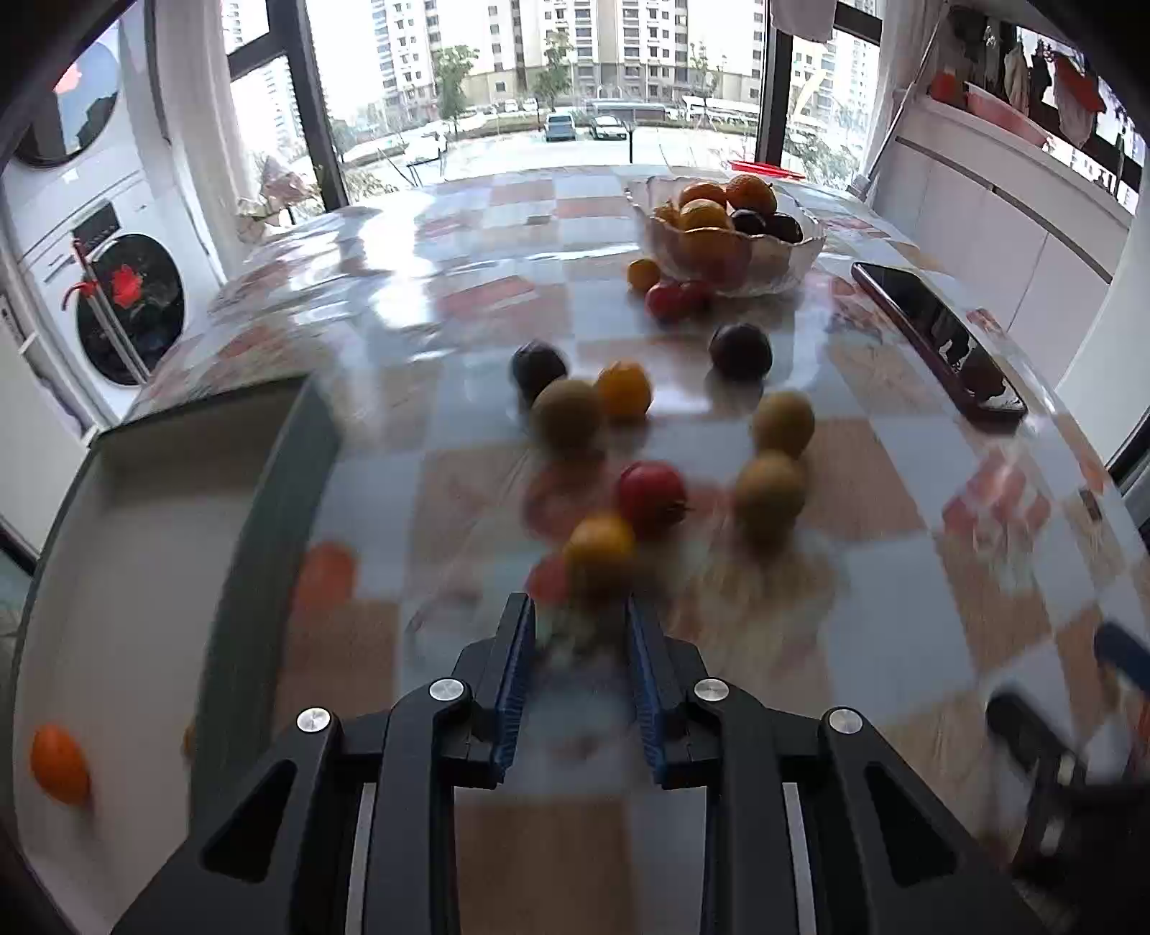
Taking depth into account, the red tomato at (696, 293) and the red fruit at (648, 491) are 5.4 in apart.
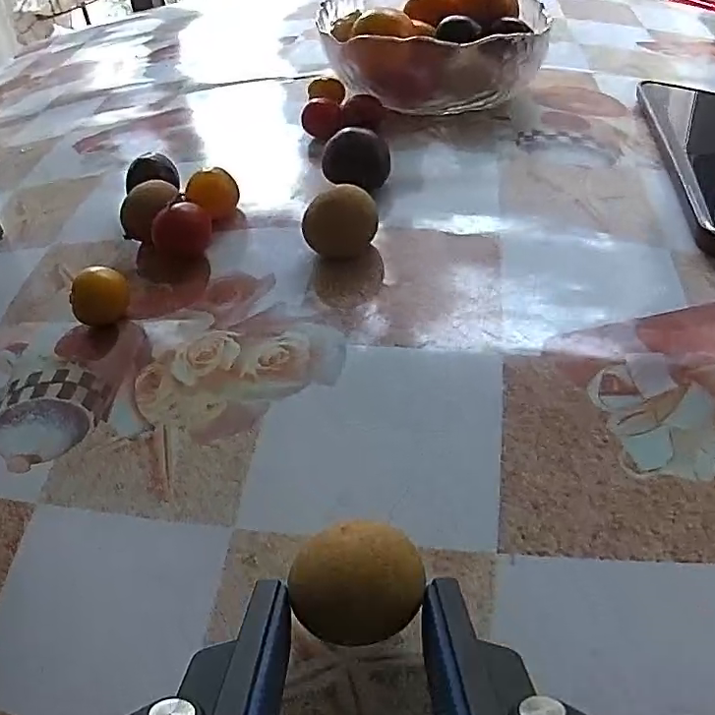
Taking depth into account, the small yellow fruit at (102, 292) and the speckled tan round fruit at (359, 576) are 5.7 in apart.
